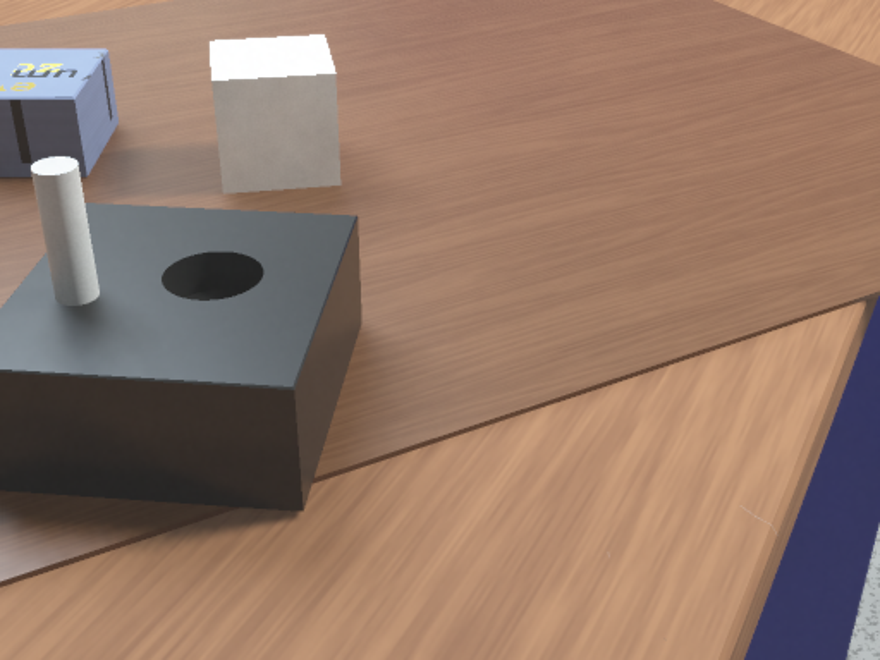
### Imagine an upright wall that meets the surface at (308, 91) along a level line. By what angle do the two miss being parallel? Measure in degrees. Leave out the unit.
0

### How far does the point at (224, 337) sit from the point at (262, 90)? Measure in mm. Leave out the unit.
169

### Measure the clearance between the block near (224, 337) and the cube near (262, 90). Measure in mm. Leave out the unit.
89

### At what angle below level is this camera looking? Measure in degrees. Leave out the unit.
32

